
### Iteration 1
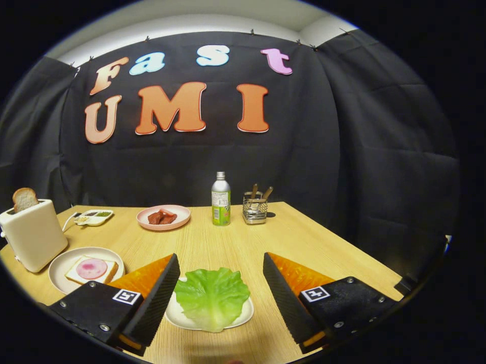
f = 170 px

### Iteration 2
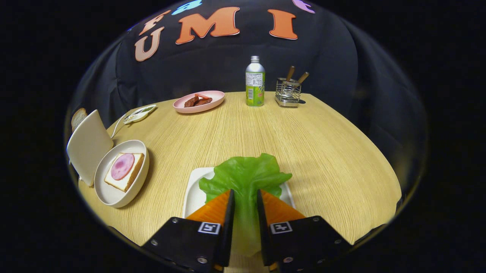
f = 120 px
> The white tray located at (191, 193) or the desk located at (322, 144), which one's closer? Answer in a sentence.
Between the desk located at (322, 144) and the white tray located at (191, 193), the one that comes first in depth is the white tray.
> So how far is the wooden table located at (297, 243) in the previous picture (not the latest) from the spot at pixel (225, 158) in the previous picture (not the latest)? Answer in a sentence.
The spot at pixel (225, 158) in the previous picture (not the latest) lies at a distance from the wooden table located at (297, 243) in the previous picture (not the latest) of about 55.4 cm.
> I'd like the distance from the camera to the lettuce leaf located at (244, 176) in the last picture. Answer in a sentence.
From the lens, the lettuce leaf located at (244, 176) in the last picture is about 15.7 cm away.
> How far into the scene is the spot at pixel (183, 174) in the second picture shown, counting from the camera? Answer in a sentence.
Measured from the camera, the spot at pixel (183, 174) in the second picture shown is 18.6 cm away.
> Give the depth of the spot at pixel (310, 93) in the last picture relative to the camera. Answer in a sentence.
The photo places the spot at pixel (310, 93) in the last picture at a depth of 62.9 cm.
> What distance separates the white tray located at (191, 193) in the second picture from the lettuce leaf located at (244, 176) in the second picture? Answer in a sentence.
The Euclidean distance from the white tray located at (191, 193) in the second picture to the lettuce leaf located at (244, 176) in the second picture measures 8.2 cm.
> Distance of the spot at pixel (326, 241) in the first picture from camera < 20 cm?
no
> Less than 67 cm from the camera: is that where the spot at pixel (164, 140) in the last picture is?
yes
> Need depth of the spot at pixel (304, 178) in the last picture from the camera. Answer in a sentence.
The distance between the lens and the spot at pixel (304, 178) in the last picture is 17.6 cm.
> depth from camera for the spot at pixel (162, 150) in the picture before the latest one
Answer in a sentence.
The spot at pixel (162, 150) in the picture before the latest one has a depth from the camera of 74.6 cm.
